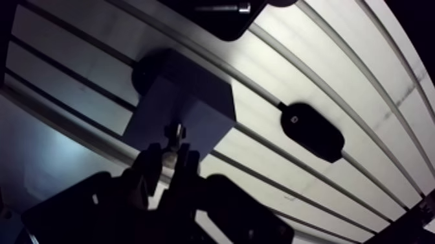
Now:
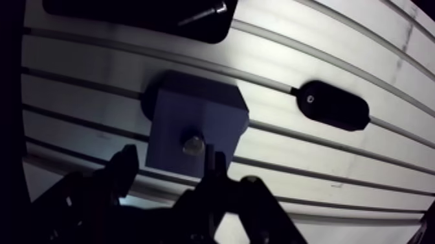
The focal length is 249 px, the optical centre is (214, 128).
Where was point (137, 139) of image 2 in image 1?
[118, 103]
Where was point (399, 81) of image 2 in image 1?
[381, 129]
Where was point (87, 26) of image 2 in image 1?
out of view
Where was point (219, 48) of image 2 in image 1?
[225, 44]
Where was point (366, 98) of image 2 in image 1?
[345, 134]
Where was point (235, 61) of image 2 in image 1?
[236, 60]
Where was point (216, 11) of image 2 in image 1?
[238, 10]
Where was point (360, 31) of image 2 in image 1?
[365, 74]
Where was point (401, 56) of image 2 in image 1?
[392, 109]
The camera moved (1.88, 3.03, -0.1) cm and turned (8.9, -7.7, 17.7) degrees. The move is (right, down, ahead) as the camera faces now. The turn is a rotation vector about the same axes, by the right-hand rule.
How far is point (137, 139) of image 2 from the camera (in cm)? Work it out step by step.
Same point in image 1: (118, 103)
Lens distortion: too large to triangulate
Depth by eye ≈ 28.6 cm
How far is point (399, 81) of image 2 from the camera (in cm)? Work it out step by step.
Same point in image 1: (381, 129)
Lens distortion: too large to triangulate
Depth by eye ≈ 26.2 cm
